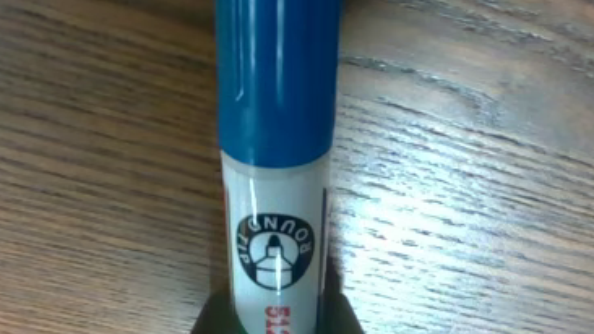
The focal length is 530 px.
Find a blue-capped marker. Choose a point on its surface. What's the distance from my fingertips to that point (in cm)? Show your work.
Where the fingertips would meet: pixel (278, 318), depth ≈ 9.5 cm
Blue-capped marker: pixel (276, 28), depth ≈ 6.0 cm
Ahead = object depth - fingertip depth = 6.0 - 9.5 = -3.5 cm
Right of the fingertips ≈ 0.0 cm
Down from the fingertips ≈ -4.6 cm
Straight-line distance = √(ahead² + right² + down²) = √((-3.5)² + 0.0² + (-4.6)²) = 5.8 cm
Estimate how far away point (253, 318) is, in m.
0.078
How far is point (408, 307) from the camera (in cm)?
9.7
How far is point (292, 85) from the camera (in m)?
0.063
